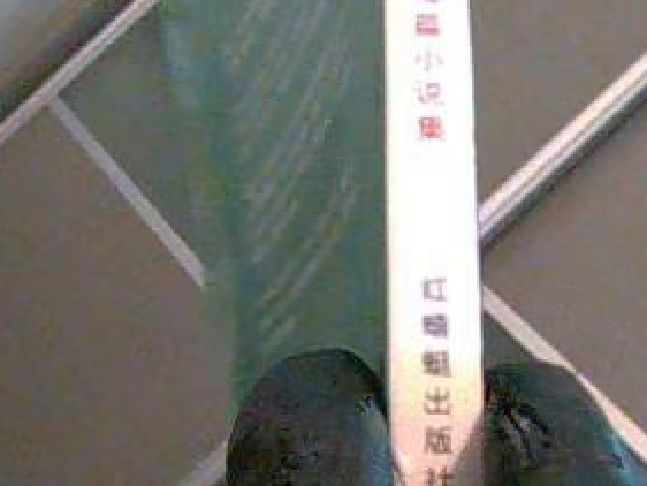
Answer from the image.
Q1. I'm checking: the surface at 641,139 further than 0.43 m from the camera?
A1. yep

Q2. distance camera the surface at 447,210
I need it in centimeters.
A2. 9.3 cm

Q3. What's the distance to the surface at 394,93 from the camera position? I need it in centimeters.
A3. 9.7 cm

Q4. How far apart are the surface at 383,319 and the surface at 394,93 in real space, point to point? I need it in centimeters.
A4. 2.3 cm

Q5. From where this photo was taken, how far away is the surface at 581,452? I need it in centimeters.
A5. 7.6 cm

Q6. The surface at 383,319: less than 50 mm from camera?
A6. nope

